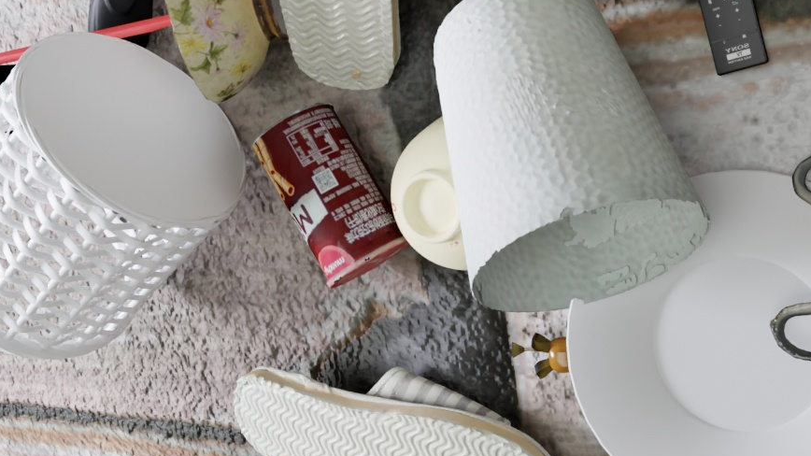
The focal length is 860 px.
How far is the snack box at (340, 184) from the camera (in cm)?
63.6
